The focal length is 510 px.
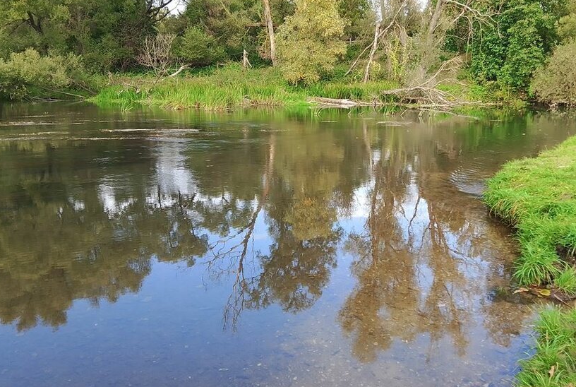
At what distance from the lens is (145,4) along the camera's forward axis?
38.8m

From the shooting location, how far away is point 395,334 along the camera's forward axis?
440 centimetres

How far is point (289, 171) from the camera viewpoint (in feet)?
34.9

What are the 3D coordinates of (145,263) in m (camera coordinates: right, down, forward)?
(-1.65, 0.81, 5.97)

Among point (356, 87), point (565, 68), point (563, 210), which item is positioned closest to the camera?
point (563, 210)

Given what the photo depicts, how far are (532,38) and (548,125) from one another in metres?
11.1

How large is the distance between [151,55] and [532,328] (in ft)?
115

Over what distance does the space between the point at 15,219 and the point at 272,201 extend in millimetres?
3774

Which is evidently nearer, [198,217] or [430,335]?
[430,335]

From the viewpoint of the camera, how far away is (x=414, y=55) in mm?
27881

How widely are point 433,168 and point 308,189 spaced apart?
3.29 m

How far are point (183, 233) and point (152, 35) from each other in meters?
35.1

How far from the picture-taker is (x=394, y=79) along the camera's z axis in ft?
96.6

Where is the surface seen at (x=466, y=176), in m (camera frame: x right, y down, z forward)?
(3.54, -0.34, 10.08)

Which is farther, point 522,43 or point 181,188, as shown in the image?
point 522,43

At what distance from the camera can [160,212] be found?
7.87m

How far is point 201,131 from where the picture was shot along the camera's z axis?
56.4 ft

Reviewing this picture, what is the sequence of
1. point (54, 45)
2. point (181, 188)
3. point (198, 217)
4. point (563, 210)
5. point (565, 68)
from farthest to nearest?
point (54, 45)
point (565, 68)
point (181, 188)
point (198, 217)
point (563, 210)

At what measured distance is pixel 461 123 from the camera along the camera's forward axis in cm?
1946

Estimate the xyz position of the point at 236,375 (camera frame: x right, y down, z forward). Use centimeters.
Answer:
(-39, 137, 384)

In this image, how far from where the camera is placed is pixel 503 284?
534cm

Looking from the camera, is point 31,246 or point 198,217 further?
point 198,217

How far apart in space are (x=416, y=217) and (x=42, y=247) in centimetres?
507
